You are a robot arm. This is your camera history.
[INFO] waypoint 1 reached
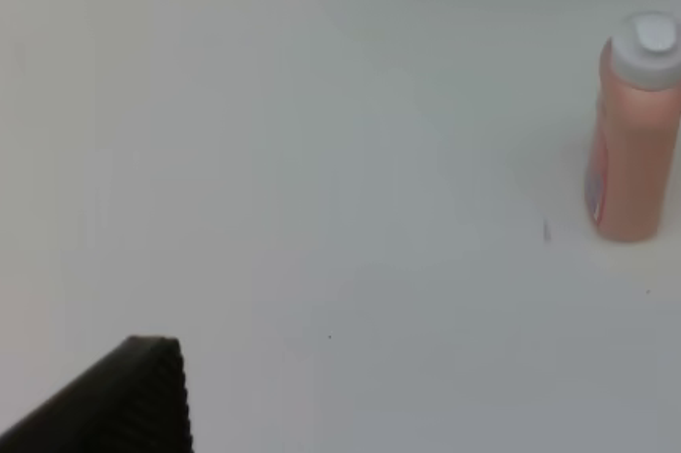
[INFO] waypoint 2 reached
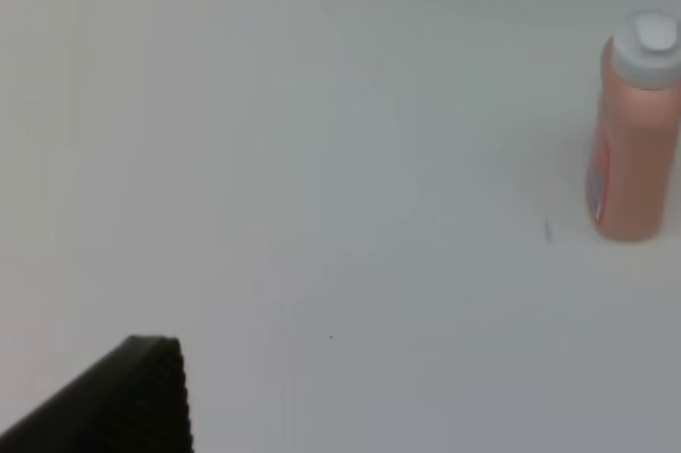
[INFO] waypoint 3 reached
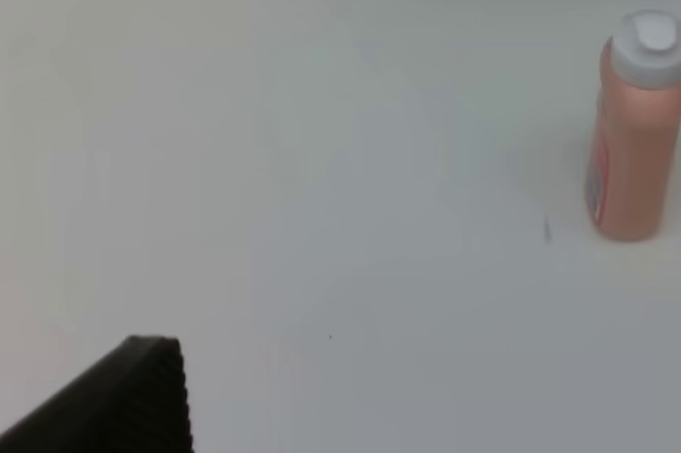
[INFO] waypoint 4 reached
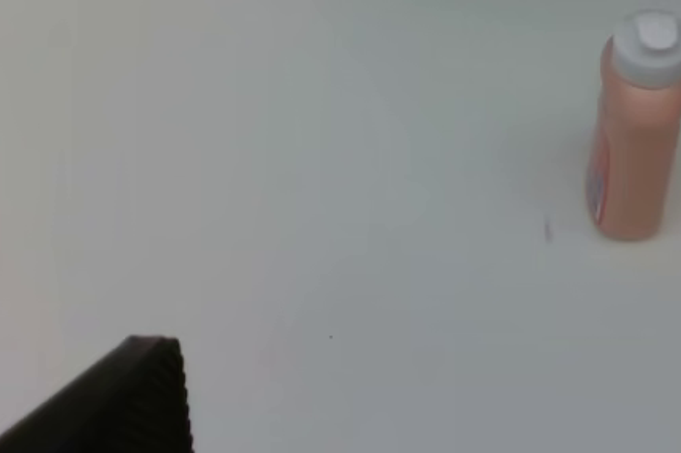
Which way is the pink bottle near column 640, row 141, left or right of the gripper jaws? Right
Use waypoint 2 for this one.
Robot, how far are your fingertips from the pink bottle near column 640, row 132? Roughly 24.4 centimeters
